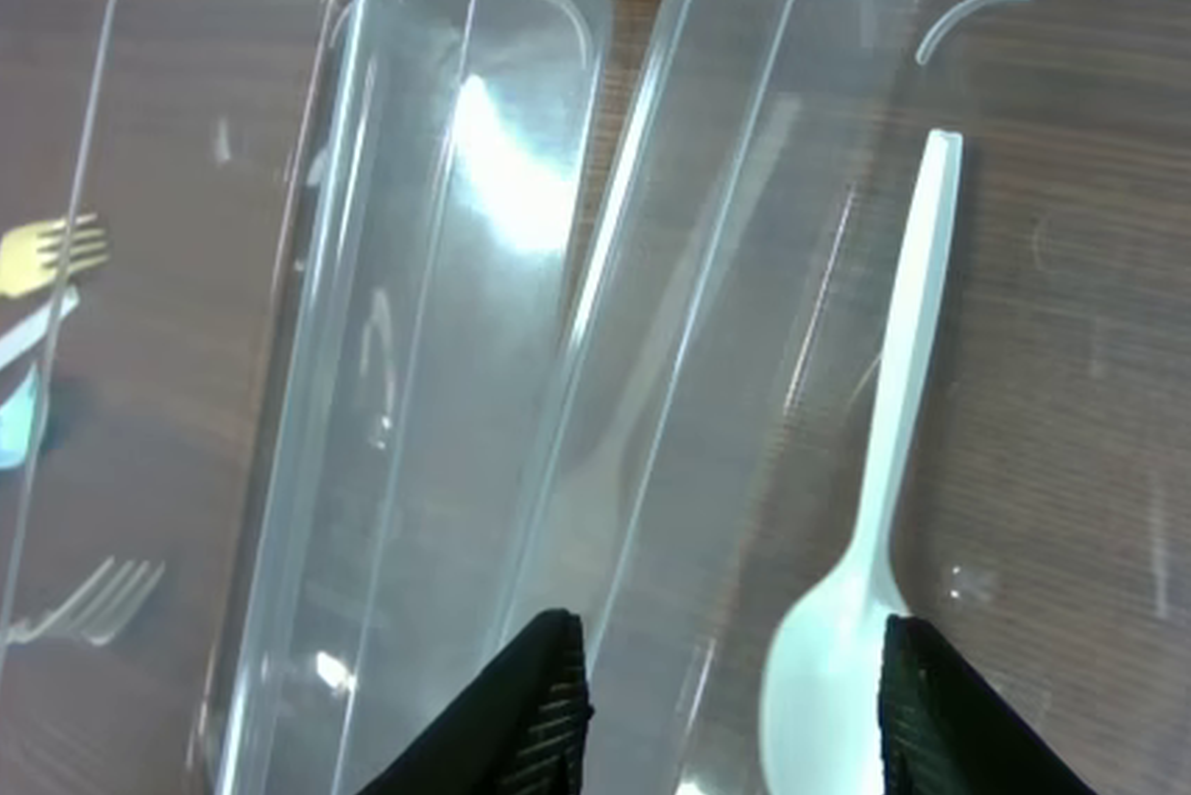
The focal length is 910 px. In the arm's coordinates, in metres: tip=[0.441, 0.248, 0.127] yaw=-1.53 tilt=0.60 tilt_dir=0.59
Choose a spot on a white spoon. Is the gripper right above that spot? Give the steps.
White spoon: at (824, 670)
Going straight down, the gripper lands at: (917, 504)
Offset right in the picture ≈ -0.024 m
Offset up in the picture ≈ -0.043 m
Picture right, in the arm's axes = (cos(yaw), sin(yaw)) = (cos(-1.53), sin(-1.53)) = (0.041, -0.999)
Picture up, in the arm's axes = (-sin(yaw), cos(yaw)) = (0.999, 0.041)
Move = offset right × picture right + offset up × picture up = -0.024 × (0.041, -0.999) + (-0.043) × (0.999, 0.041) = (-0.044, 0.022) m
Target = tip + move = (0.441, 0.248) + (-0.044, 0.022) = (0.397, 0.270) m
Distance to move = √((-0.044)² + 0.022²) = 0.049 m
Lined up (within 0.02 m)? 0.049 ≥ 0.02, so no
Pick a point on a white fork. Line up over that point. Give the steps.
White fork: at (104, 603)
Going straight down, the gripper lands at: (917, 504)
Offset right in the picture ≈ -0.286 m
Offset up in the picture ≈ -0.049 m
Picture right, in the arm's axes = (cos(yaw), sin(yaw)) = (cos(-1.53), sin(-1.53)) = (0.041, -0.999)
Picture up, in the arm's axes = (-sin(yaw), cos(yaw)) = (0.999, 0.041)
Move = offset right × picture right + offset up × picture up = -0.286 × (0.041, -0.999) + (-0.049) × (0.999, 0.041) = (-0.061, 0.284) m
Target = tip + move = (0.441, 0.248) + (-0.061, 0.284) = (0.380, 0.532) m
Distance to move = √((-0.061)² + 0.284²) = 0.290 m
Lined up before moving (within 0.02 m)? 0.290 ≥ 0.02, so no
